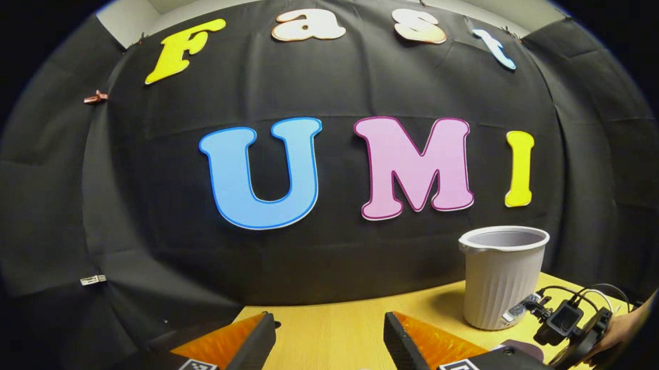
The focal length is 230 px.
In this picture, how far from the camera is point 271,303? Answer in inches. Around 23.6 inches.
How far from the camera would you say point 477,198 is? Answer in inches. Depth: 24.7 inches.
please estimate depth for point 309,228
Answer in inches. Around 23.3 inches.
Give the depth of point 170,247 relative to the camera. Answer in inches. 21.7 inches, roughly.
